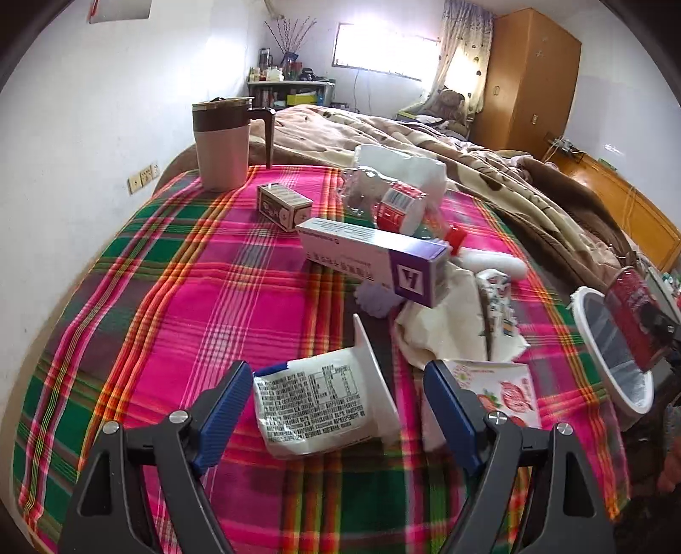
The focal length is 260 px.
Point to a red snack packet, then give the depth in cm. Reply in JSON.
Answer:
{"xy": [498, 388], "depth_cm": 13.0}

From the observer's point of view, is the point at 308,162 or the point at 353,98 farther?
the point at 353,98

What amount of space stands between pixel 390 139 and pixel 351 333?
925 millimetres

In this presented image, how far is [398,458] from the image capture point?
0.421 feet

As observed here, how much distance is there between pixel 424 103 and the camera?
1853mm

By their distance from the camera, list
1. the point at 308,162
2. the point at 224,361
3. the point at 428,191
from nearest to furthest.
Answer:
the point at 224,361, the point at 428,191, the point at 308,162

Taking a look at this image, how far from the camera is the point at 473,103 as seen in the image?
5.757 ft

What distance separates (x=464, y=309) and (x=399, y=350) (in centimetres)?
6.0

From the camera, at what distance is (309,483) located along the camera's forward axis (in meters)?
0.11

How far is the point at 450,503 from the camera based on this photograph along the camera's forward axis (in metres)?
0.11

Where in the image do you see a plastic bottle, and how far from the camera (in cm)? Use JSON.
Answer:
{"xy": [383, 200], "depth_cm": 25.6}

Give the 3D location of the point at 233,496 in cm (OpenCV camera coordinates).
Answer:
(-5.5, 10.7, 10.0)

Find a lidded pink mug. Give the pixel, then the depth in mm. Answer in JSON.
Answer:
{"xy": [221, 141], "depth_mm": 279}

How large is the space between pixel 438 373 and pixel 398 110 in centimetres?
273.3

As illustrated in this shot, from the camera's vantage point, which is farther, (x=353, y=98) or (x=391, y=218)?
(x=353, y=98)

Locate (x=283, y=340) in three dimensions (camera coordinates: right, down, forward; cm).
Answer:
(-3.8, 3.2, 17.9)

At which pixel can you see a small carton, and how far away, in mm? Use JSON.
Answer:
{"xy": [283, 207], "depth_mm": 254}

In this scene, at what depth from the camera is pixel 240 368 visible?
0.10 metres

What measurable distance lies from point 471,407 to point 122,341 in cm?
22.6

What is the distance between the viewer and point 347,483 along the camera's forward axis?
0.379 feet

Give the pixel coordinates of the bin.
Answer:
(613, 375)

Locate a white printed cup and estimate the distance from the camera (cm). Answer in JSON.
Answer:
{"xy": [319, 405], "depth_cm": 11.0}

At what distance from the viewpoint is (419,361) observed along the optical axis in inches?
6.80
